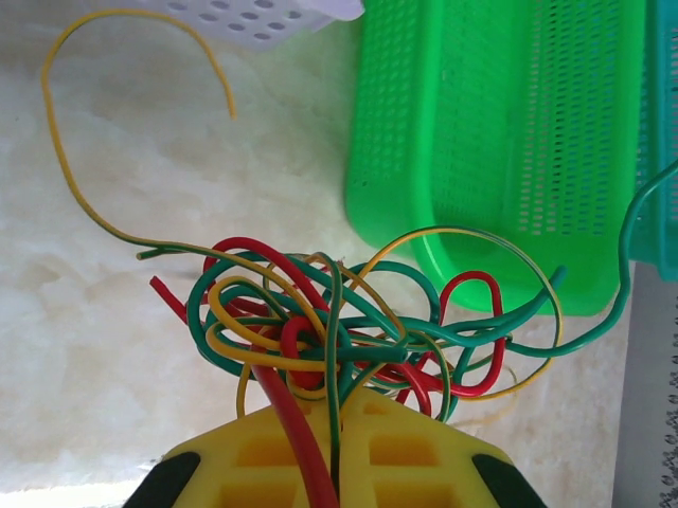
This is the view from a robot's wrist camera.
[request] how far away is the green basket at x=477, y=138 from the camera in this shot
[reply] It's 14.5 inches away.
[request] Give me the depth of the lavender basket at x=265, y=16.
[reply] It's 7.7 inches away.
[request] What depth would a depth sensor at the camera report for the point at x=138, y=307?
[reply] It's roughly 8.2 inches from the lens.
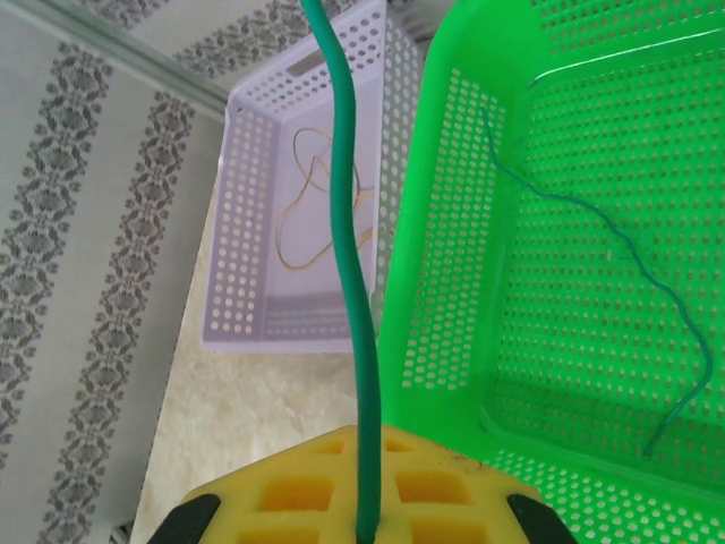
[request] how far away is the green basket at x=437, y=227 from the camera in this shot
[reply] It's 13.1 inches away.
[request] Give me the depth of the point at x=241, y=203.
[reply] It's 22.2 inches away.
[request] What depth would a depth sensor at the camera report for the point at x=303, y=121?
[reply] It's roughly 23.2 inches from the lens.
